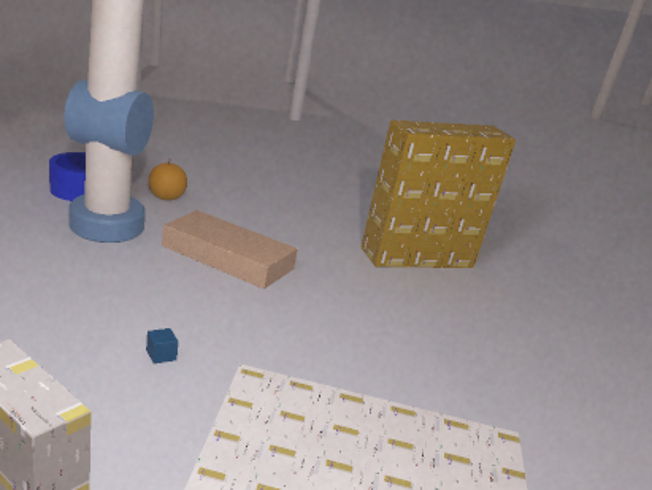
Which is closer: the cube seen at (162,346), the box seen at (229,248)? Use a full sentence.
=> Of the cube seen at (162,346) and the box seen at (229,248), the camera is closer to the cube.
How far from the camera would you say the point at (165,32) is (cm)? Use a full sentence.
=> In camera coordinates, the point at (165,32) has a depth of 242.9 cm.
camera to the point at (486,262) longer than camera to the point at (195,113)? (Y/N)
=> N
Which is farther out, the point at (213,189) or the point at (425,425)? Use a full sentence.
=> As for the point at (213,189) and the point at (425,425), the farther away is the point at (213,189).
